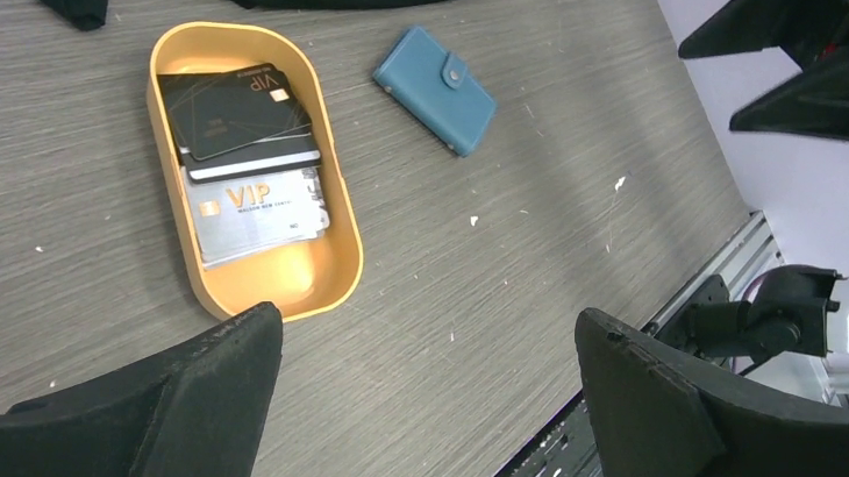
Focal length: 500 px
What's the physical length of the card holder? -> That's around 0.105 m.
